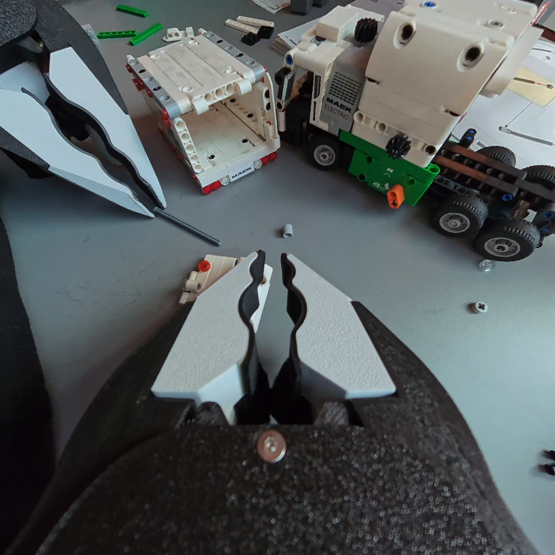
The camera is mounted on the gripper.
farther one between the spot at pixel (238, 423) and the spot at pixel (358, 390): The spot at pixel (238, 423)
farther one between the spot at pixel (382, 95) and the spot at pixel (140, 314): The spot at pixel (140, 314)
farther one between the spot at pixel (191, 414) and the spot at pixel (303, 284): The spot at pixel (303, 284)
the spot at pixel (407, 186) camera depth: 16.9 centimetres
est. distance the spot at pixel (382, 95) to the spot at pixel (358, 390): 15.7 centimetres
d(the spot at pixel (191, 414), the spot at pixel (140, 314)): 12.8 centimetres
